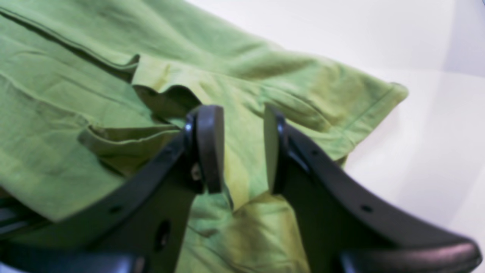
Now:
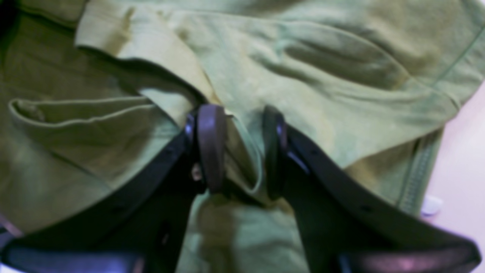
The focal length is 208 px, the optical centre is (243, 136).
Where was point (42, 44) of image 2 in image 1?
[104, 76]
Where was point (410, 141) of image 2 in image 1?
hidden
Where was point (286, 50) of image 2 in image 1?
[265, 104]
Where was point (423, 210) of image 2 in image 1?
hidden
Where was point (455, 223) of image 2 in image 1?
hidden
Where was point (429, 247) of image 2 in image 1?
on the gripper
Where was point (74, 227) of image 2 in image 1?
on the gripper
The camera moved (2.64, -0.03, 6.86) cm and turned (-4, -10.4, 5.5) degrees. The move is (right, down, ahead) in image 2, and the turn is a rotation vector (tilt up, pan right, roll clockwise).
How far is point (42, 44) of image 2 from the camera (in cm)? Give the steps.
Match in image 1: (104, 76)
Lens distortion: small
With the camera's turn undone = (104, 76) rotated by (4, 10.4, -5.5) degrees = (146, 78)
Disparity in x = 146 - 42 = 104 px
Pixels from centre = 146 - 243 = -97 px
Depth = (focal length * move right - pixels from centre * move ahead) / disparity = (208 * 2.64 - (-97) * 6.86) / 104 = (549.12 - (-665.42)) / 104 = 1214.54 / 104 = 11.7 cm
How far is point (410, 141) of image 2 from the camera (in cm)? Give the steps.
Match in image 1: hidden, so can't triangulate
Estimated depth ~ 10.6 cm
